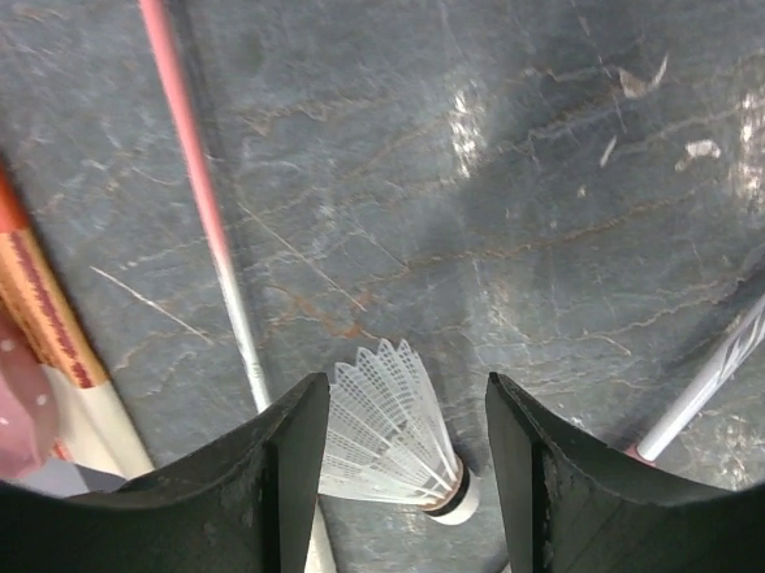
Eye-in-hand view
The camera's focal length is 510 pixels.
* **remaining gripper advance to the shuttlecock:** 0.009 m
